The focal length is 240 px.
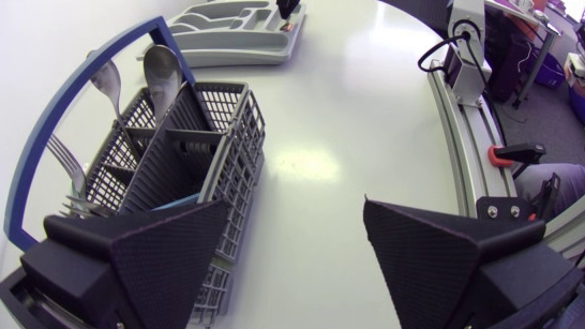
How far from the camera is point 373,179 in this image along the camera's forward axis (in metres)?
0.29

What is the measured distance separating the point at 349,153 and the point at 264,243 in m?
0.16

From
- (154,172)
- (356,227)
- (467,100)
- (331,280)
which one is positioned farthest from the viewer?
(467,100)

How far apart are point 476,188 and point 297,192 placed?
0.717 ft

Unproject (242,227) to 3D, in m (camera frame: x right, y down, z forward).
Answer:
(-0.053, 0.068, 0.251)

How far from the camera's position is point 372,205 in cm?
9.7

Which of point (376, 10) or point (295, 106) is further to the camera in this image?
point (376, 10)

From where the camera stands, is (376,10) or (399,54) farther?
(376,10)

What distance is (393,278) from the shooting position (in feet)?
0.26

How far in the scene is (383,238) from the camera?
0.09 m

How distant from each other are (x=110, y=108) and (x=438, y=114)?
2.154ft

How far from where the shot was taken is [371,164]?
11.90 inches

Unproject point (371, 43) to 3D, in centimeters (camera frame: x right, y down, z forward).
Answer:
(17.3, -26.1, 46.2)

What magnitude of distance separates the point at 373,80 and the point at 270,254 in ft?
1.06

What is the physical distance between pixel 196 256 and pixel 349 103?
1.108ft

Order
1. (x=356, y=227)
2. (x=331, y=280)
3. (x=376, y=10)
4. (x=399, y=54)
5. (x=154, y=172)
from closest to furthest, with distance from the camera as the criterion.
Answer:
(x=154, y=172)
(x=331, y=280)
(x=356, y=227)
(x=399, y=54)
(x=376, y=10)

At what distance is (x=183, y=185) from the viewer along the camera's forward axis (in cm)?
25.2

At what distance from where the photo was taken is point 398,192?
27.7 cm

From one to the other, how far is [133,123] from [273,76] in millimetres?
260

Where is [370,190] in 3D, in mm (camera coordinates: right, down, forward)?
(94, 32, 283)

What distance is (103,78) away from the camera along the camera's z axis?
0.18 metres

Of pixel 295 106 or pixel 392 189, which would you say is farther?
pixel 295 106

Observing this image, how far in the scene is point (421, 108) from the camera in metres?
0.35
